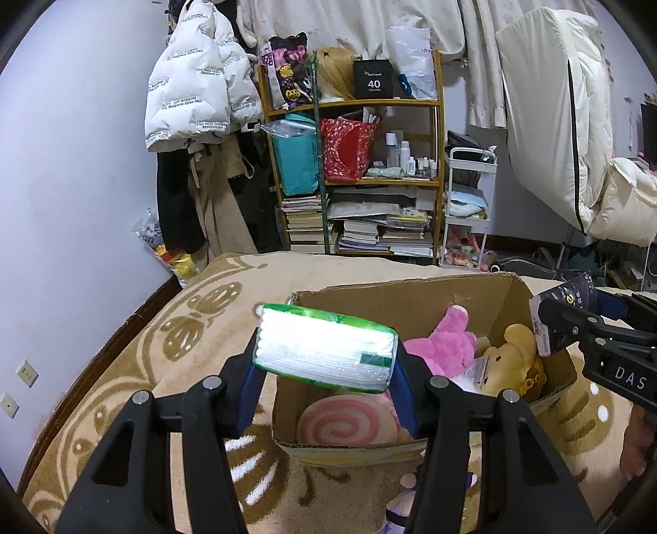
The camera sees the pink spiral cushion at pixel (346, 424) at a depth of 16.7 cm.
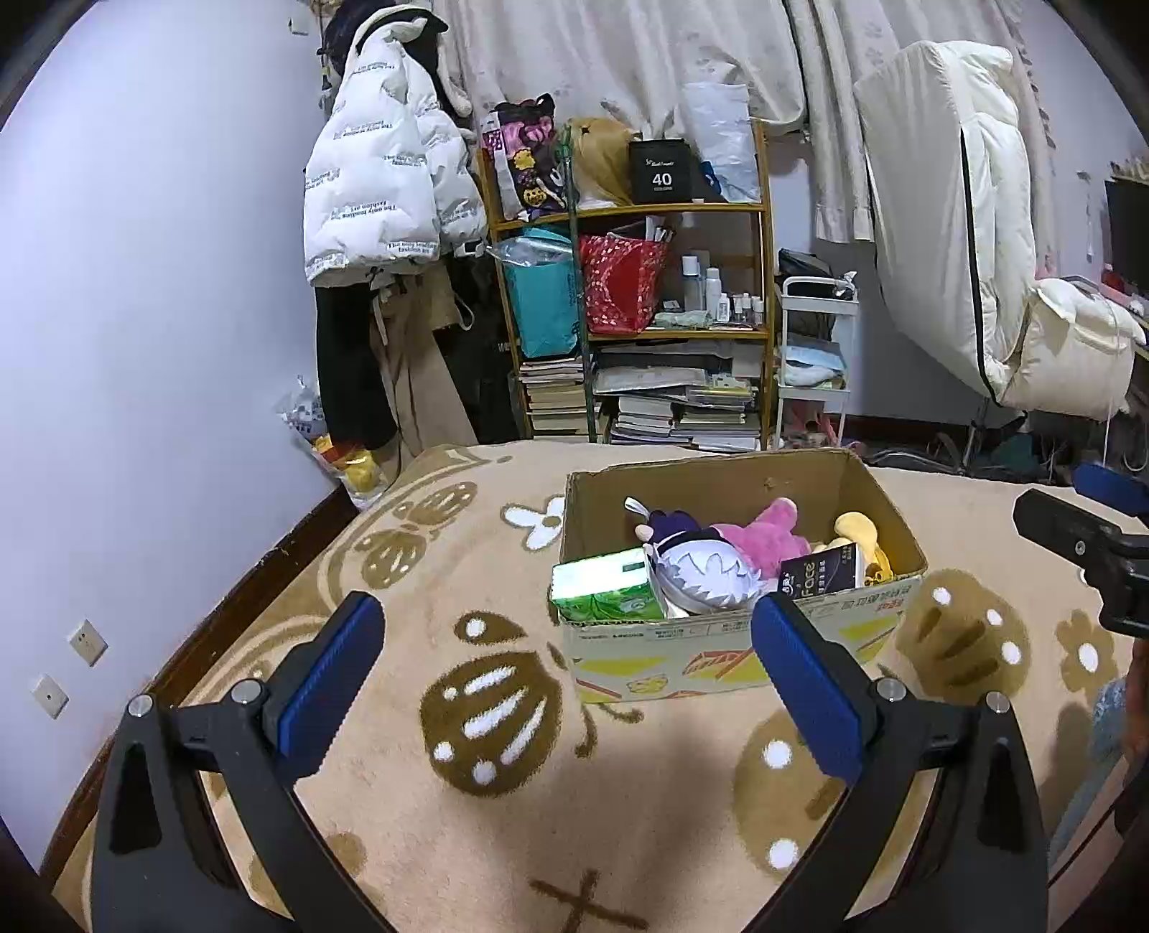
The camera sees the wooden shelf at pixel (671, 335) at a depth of 104.1 cm.
